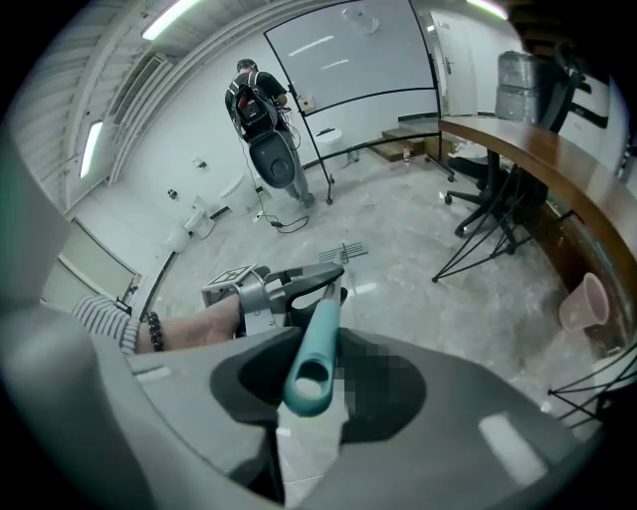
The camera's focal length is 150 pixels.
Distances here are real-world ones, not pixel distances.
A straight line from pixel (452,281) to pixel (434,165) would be 1.46 meters long.
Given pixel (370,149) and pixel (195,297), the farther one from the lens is pixel (370,149).
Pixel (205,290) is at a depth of 0.18 meters.
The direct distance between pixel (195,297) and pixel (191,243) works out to 2.09 meters.
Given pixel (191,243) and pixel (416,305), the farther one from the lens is pixel (191,243).
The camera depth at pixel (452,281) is 0.66 meters.
